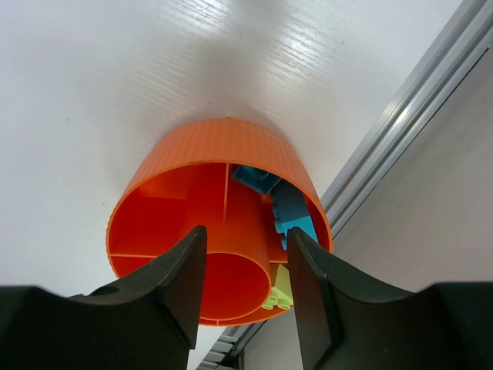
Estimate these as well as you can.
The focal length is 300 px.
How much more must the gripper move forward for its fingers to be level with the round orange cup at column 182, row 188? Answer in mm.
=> Roughly 91 mm
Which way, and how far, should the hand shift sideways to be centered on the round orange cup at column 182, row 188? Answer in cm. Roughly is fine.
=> 6 cm left
